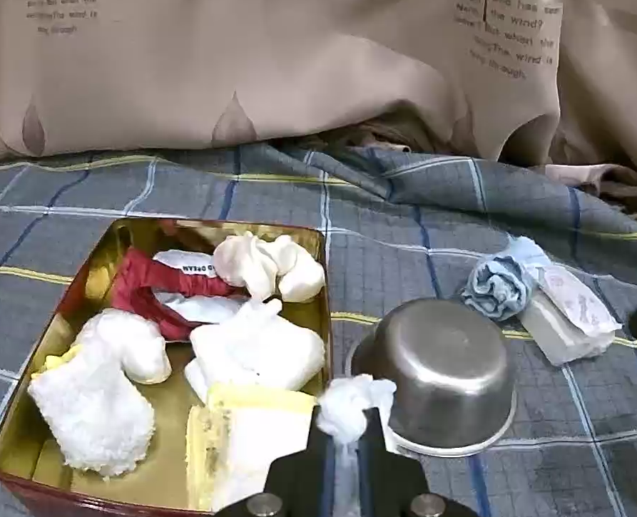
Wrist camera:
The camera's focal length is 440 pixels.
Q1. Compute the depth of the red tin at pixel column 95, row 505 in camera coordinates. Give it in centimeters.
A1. Roughly 15 centimeters from the viewpoint.

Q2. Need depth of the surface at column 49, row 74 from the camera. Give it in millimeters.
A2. It's roughly 427 millimeters from the lens.

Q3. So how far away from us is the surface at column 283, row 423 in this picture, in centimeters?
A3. 21 centimeters, roughly.

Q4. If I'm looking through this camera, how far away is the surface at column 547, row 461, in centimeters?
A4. 24 centimeters from the camera.

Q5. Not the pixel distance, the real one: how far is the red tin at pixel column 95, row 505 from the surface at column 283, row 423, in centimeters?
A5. They're about 10 centimeters apart.

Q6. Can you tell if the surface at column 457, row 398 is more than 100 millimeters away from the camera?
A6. Yes.

